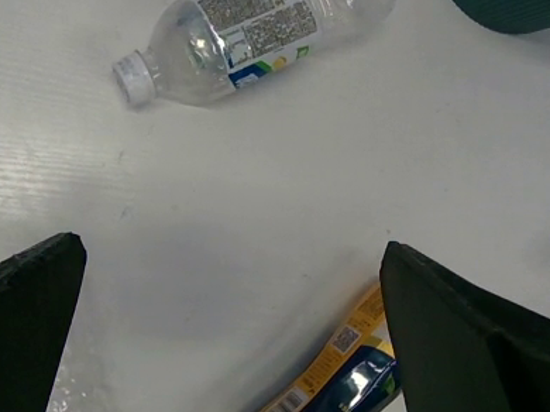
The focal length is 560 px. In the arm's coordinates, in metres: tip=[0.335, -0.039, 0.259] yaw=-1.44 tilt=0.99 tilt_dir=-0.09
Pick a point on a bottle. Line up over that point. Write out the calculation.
Bottle: at (239, 31)
Where the gripper would land: (131, 231)
Offset right in the image ~ 0.053 m
Offset up in the image ~ 0.122 m
Image right, in the arm's axes = (cos(yaw), sin(yaw)) = (cos(-1.44), sin(-1.44)) = (0.130, -0.991)
Image up, in the arm's axes = (-sin(yaw), cos(yaw)) = (0.991, 0.130)
Move = offset right * image right + offset up * image up = 0.053 * (0.130, -0.991) + 0.122 * (0.991, 0.130) = (0.128, -0.037) m
Goal = tip + move = (0.335, -0.039) + (0.128, -0.037) = (0.463, -0.076) m
Distance to move = sqrt(0.128**2 + (-0.037)**2) = 0.133 m
Already lined up (within 0.02 m)? 0.133 >= 0.02, so no
